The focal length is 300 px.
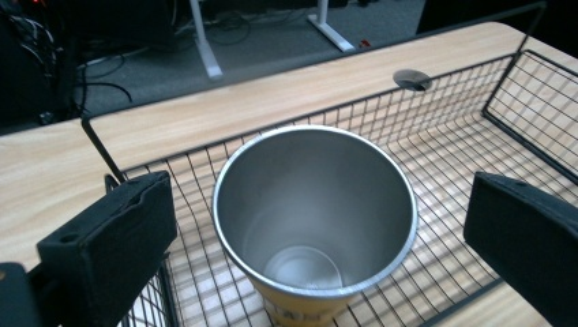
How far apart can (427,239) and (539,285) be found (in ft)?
0.59

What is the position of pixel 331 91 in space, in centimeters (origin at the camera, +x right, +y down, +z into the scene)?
(5.2, -8.7, 35.8)

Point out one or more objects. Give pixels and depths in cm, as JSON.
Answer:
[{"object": "steel cup", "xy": [315, 217], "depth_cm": 19.5}]

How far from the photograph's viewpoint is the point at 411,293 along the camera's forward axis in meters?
0.21

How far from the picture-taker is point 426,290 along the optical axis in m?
0.21

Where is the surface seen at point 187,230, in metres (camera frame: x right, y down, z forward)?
(-0.081, 0.054, 0.236)

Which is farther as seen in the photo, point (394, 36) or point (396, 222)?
point (394, 36)

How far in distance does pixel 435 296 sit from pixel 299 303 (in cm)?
14.5

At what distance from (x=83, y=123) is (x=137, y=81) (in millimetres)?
1475

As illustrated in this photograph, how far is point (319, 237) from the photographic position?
0.21 metres

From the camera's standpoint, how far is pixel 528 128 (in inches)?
12.52

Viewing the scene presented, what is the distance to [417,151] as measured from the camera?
0.29 m

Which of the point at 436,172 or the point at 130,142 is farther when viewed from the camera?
the point at 130,142

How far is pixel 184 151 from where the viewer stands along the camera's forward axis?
19.1 cm

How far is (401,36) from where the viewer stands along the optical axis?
1.75 m

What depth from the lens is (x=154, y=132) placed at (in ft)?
1.01

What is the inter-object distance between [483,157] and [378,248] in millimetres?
208

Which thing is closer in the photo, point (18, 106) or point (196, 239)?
point (196, 239)
